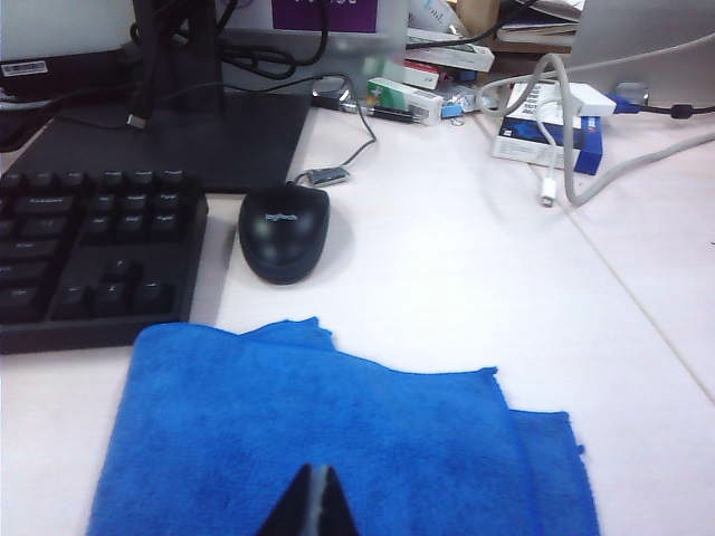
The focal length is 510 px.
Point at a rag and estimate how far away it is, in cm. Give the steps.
Position in the image: (336, 414)
Opposite edges: (114, 427), (571, 427)
Size in the image = 571 - 114 = 457 px
Actual size ≈ 20.3 cm
Depth = focal length · actual size / size in the image = 510 · 20.3 / 457 = 22.7 cm
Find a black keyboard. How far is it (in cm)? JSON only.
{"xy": [95, 251], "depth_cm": 29.9}
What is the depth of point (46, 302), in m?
0.268
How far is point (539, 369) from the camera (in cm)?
28.0
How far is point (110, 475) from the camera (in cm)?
19.6
